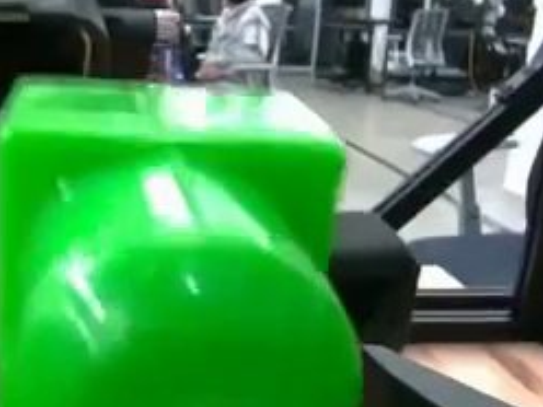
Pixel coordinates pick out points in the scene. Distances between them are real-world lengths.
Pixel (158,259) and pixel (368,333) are 11 cm apart.
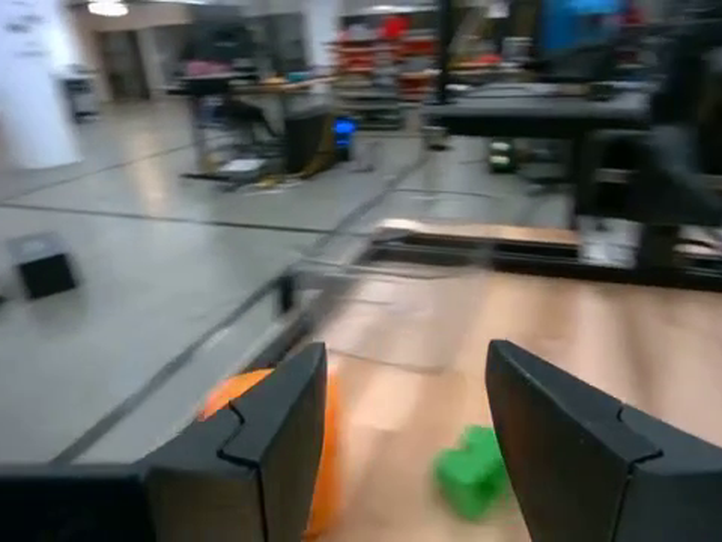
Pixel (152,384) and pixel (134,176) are 356 cm apart.
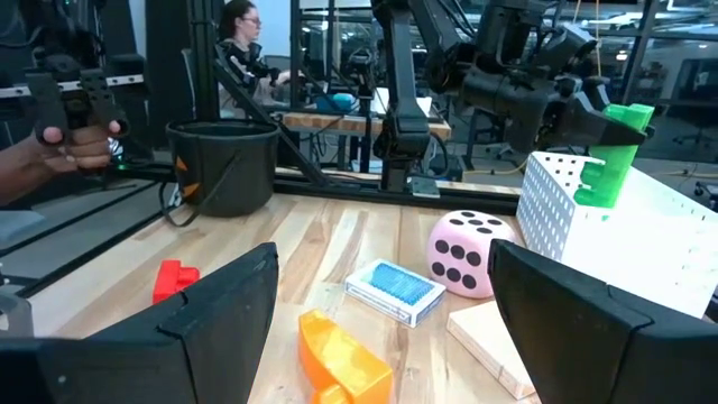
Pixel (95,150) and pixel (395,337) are 39 cm apart.
